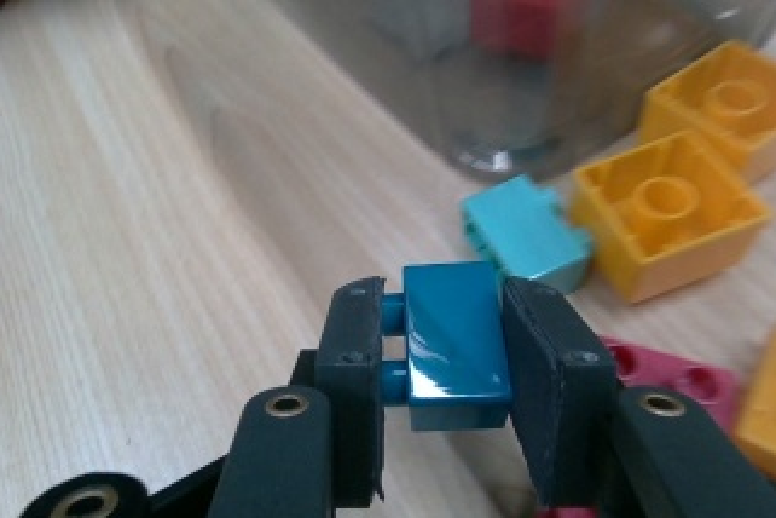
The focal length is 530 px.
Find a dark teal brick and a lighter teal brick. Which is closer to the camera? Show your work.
Dark teal brick: at (450, 347), depth ≈ 9.3 cm
Lighter teal brick: at (523, 238), depth ≈ 13.2 cm
Depths: 9.3 < 13.2
Closer to the camera: dark teal brick
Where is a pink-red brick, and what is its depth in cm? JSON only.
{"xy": [673, 373], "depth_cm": 11.0}
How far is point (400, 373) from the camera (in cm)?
9.2
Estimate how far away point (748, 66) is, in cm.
14.0
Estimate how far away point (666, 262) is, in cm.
11.8
